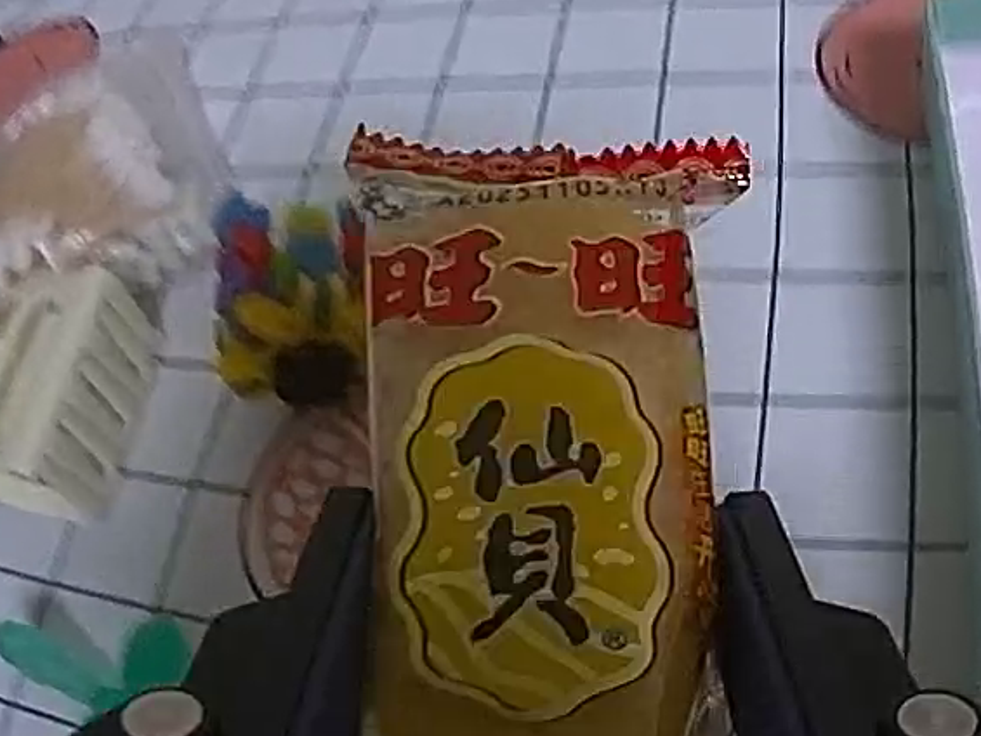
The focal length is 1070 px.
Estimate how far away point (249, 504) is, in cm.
21.3
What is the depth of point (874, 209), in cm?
22.4
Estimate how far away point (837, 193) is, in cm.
22.9
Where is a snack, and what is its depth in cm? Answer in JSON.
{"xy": [539, 381], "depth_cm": 11.8}
